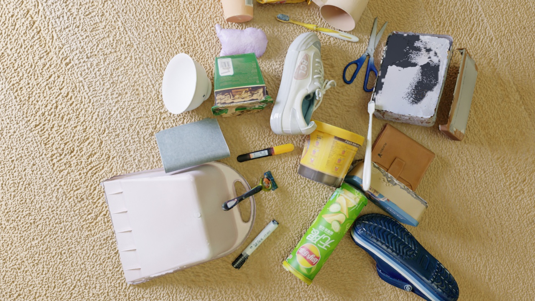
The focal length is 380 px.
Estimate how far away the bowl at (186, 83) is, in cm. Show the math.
Edge pixels: (180, 53), (180, 113)
Real span across the view ≈ 12.0 cm
Span in pixels = 113 − 53 = 60 px
Depth = focal length × real span ÷ span in pixels = 380 × 12.0 ÷ 60 = 76.0 cm
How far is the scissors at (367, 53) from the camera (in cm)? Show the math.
Edge pixels: (385, 22), (364, 91)
Real span across the view ≈ 16.0 cm
Span in pixels = √((385 − 364)² + (91 − 22)²) = 72 px
Depth = focal length × real span ÷ span in pixels = 380 × 16.0 ÷ 72 = 84.4 cm
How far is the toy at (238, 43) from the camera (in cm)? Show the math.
Edge pixels: (218, 38), (267, 41)
Real span across the view ≈ 10.2 cm
Span in pixels = √((267 − 218)² + (41 − 38)²) = 49 px
Depth = focal length × real span ÷ span in pixels = 380 × 10.2 ÷ 49 = 79.1 cm
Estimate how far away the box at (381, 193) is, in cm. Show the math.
Edge pixels: (351, 165), (420, 217)
Real span across the view ≈ 18.2 cm
Span in pixels = √((420 − 351)² + (217 − 165)²) = 86 px
Depth = focal length × real span ÷ span in pixels = 380 × 18.2 ÷ 86 = 80.4 cm
